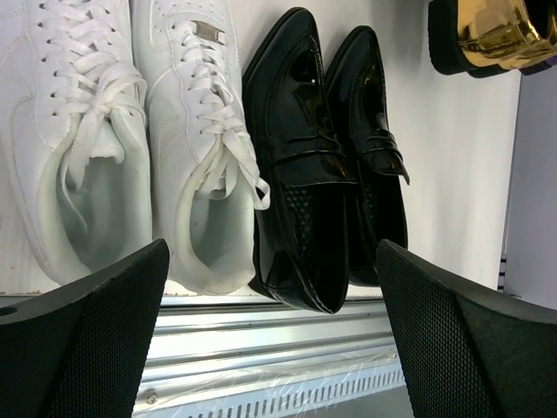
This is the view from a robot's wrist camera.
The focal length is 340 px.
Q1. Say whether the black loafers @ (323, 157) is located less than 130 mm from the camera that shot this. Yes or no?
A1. no

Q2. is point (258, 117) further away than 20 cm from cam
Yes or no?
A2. yes

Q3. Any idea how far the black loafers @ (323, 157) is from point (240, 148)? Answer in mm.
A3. 109 mm

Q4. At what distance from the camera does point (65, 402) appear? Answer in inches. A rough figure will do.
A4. 3 in

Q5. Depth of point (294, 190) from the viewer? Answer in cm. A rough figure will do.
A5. 36 cm

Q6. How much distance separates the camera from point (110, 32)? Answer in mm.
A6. 215 mm

